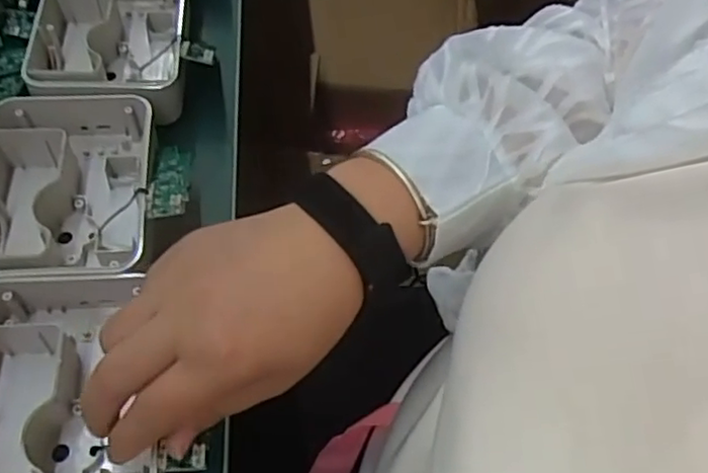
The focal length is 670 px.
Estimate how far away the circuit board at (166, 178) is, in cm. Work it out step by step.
Edges: (172, 146), (167, 218)
Actual span ≈ 4.4 cm
Span in pixels = √((172 − 167)² + (218 − 146)²) = 72 px
Depth = focal length × actual span / span in pixels = 670 × 4.4 / 72 = 40.9 cm
